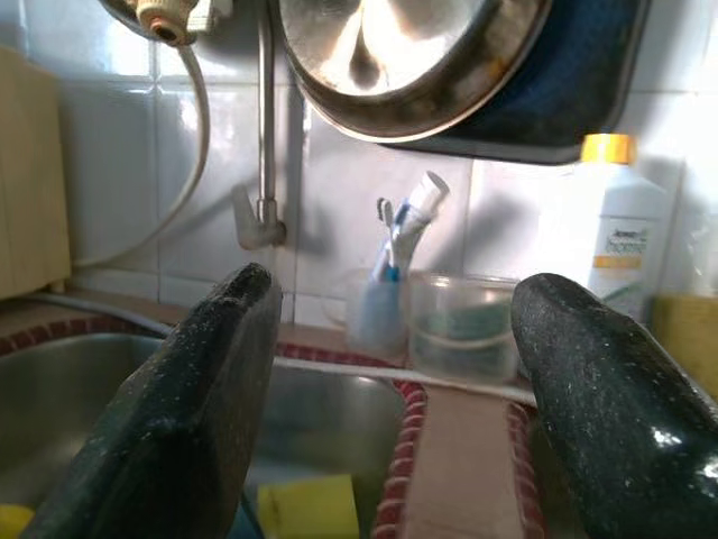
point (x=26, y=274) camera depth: 51.9cm
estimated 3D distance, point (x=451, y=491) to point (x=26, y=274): 52.3cm
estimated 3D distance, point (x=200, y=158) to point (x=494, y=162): 31.2cm
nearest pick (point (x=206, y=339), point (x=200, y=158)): Point (x=206, y=339)
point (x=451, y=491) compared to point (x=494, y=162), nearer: Point (x=451, y=491)
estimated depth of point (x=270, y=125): 48.8cm
